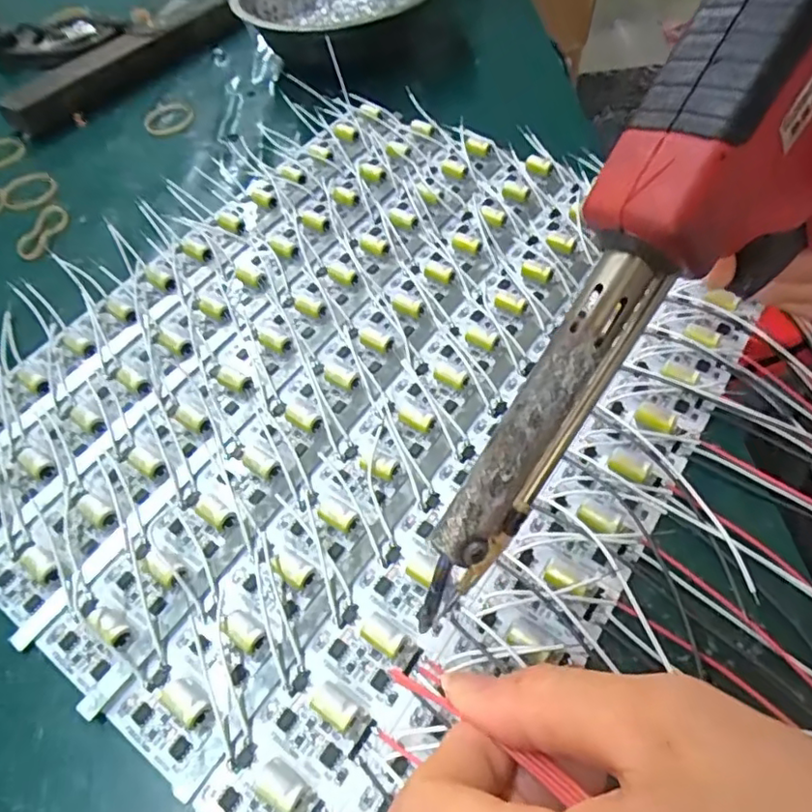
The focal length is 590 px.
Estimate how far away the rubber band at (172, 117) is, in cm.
38.1
